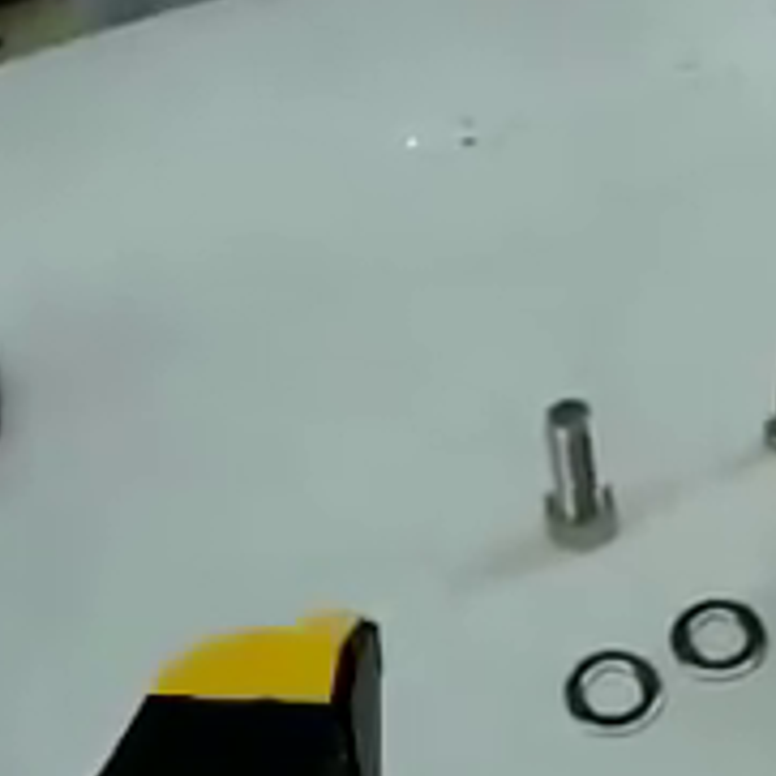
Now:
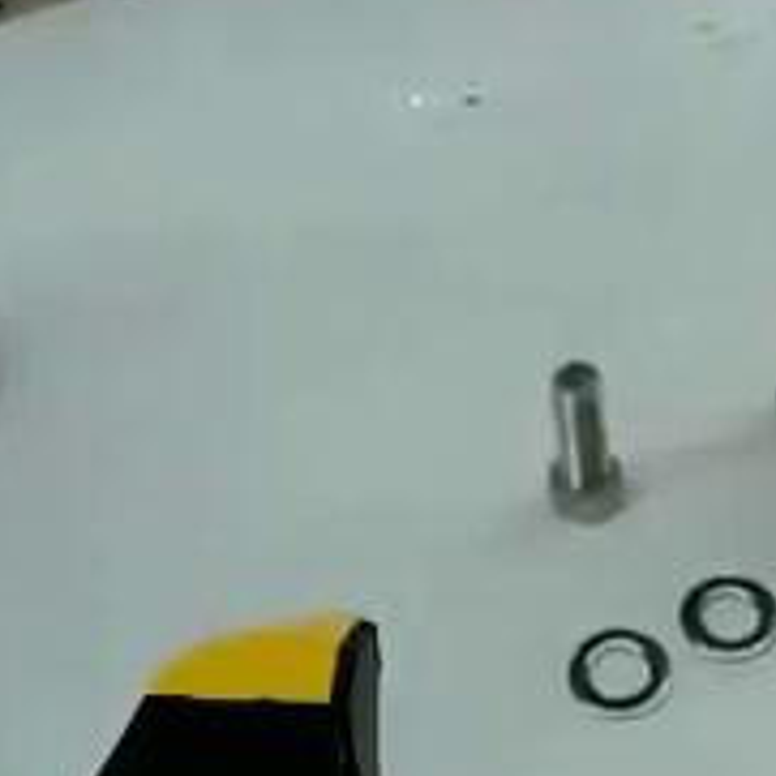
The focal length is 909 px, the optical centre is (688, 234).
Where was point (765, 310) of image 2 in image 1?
[752, 343]
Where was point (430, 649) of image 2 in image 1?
[432, 671]
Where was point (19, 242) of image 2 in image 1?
[29, 280]
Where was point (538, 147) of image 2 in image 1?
[531, 187]
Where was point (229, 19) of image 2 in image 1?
[228, 60]
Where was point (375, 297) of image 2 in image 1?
[375, 335]
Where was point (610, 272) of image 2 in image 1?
[602, 308]
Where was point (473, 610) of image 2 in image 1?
[473, 634]
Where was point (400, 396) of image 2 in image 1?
[401, 431]
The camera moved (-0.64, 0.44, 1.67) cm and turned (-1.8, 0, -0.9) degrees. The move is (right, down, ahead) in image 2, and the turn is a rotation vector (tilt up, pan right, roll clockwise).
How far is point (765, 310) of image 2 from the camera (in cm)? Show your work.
Same point in image 1: (752, 343)
Lens distortion: small
Without the rotation = (752, 343) rotated by (1.8, 0, 0.9) degrees = (750, 315)
Disparity in x = 750 - 765 = -15 px
Pixels from centre = 750 - 688 = 62 px
Depth = (focal length * move right - pixels from centre * move ahead) / disparity = (909 * (-0.64) - 62 * 1.67) / (-15) = (-581.76 - 103.54) / (-15) = -685.3 / (-15) = 45.7 cm
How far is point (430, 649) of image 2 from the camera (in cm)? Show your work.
Same point in image 1: (432, 671)
Lens distortion: too large to triangulate
Estimated depth: about 29.7 cm
